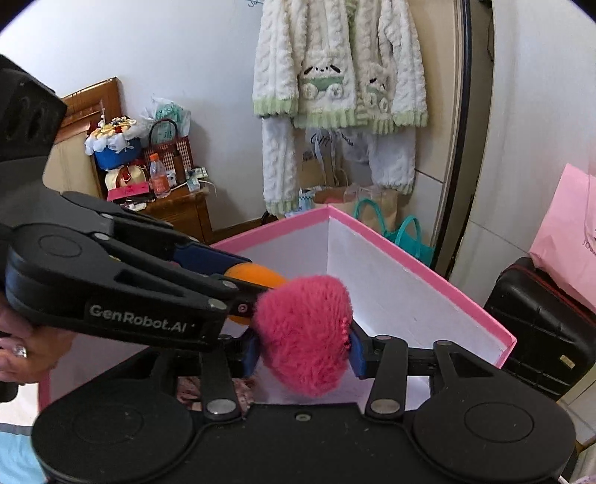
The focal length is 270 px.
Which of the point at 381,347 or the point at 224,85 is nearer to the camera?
the point at 381,347

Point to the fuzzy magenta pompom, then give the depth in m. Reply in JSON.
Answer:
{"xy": [303, 342], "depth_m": 0.115}

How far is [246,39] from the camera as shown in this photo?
3.124 ft

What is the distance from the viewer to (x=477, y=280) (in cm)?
79.8

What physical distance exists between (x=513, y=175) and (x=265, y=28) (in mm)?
784

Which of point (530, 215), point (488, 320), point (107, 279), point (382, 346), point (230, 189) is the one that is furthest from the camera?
point (230, 189)

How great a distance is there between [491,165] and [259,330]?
31.67 inches

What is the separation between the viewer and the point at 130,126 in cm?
83.8

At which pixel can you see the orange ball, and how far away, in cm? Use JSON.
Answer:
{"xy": [257, 273], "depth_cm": 16.3}

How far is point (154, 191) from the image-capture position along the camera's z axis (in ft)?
3.05

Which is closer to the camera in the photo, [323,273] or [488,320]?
[488,320]

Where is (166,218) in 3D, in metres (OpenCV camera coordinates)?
(-0.517, -0.174, 0.961)

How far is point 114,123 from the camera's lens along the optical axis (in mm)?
818

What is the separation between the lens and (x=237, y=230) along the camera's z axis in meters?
1.53

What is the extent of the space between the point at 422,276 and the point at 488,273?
0.76 meters

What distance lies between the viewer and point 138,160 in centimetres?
95.2

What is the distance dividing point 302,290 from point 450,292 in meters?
0.11

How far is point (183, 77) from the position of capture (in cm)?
95.1

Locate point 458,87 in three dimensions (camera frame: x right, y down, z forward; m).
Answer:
(0.514, -0.582, 0.669)
